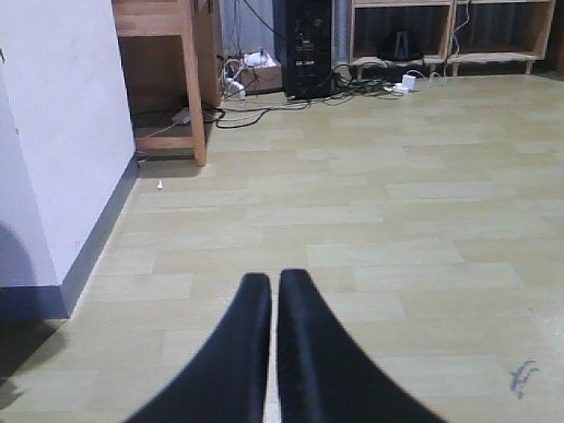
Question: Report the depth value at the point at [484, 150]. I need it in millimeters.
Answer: 2374 mm

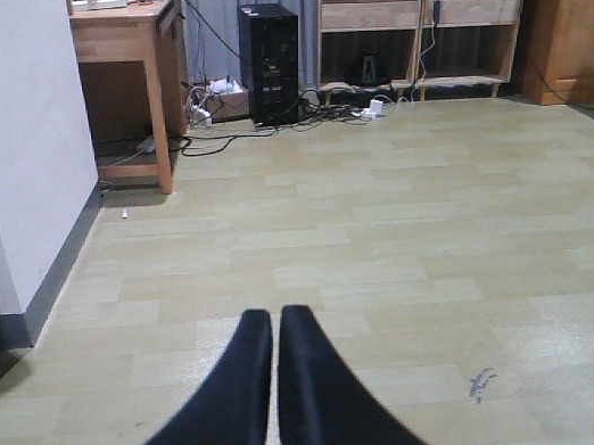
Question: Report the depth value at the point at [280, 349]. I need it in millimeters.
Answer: 104 mm

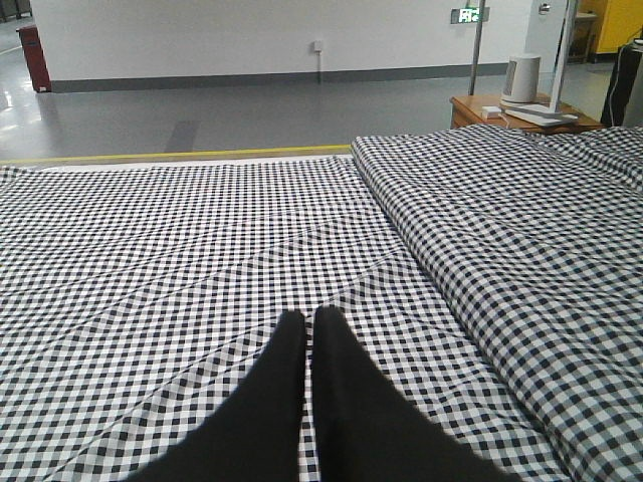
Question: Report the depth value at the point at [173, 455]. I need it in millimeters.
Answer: 61 mm

